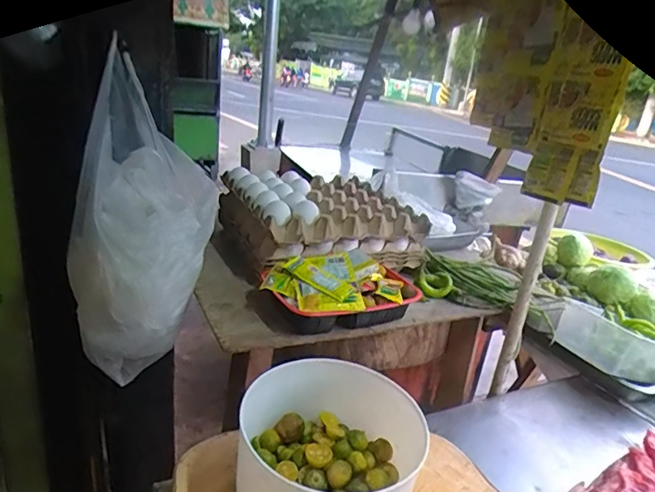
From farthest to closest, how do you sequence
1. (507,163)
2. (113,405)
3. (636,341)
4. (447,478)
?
(507,163), (113,405), (636,341), (447,478)

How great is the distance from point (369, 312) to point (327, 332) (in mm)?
63

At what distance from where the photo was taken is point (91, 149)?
0.733m

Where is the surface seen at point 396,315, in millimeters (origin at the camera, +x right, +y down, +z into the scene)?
(99, 99, 709)

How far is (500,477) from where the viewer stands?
0.644 m

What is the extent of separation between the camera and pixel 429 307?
76.4 centimetres

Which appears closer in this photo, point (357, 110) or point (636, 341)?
point (636, 341)

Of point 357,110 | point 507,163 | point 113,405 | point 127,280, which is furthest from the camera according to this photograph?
point 357,110

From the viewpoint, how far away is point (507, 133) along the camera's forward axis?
2.483ft

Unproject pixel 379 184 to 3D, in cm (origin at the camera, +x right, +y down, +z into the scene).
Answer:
(12.5, -14.6, 118.3)

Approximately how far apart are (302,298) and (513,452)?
0.373 meters

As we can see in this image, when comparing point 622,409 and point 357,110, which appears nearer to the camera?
point 622,409

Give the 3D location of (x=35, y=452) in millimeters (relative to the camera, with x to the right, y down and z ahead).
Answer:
(-657, 464, 1110)

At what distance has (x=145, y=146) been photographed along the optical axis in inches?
29.00

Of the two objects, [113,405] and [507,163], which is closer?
[113,405]

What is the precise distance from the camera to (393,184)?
117.6cm

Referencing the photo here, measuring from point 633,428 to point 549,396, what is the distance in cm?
12.7

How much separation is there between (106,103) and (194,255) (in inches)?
11.57

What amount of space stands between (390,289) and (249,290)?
0.707ft

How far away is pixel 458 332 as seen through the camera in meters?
0.859

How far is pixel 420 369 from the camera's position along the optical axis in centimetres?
155.5

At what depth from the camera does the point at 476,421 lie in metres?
0.748

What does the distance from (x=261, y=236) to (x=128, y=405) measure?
1.827ft
